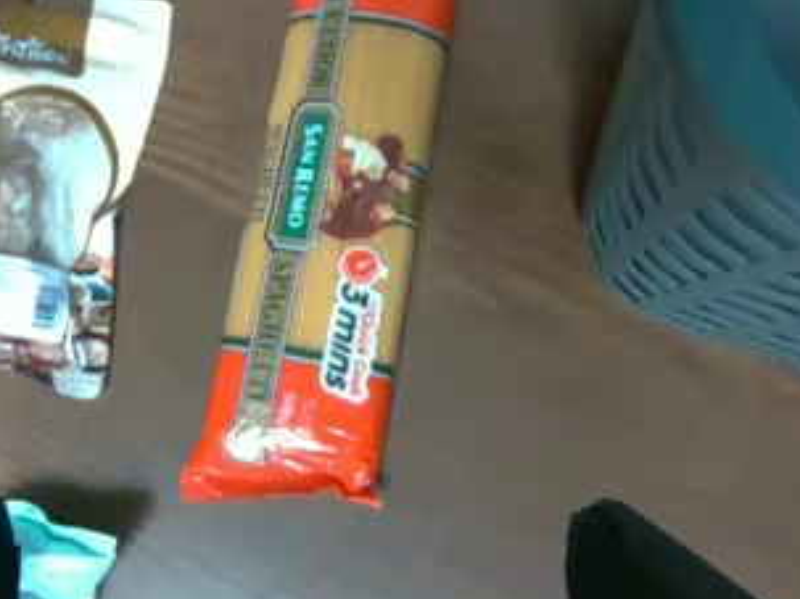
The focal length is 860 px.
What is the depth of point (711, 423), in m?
0.43
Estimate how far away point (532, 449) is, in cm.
42.8
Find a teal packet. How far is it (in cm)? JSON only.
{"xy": [64, 552], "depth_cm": 38.8}
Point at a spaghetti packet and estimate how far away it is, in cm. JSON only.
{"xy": [304, 368], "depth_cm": 41.2}
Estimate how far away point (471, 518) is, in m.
0.42
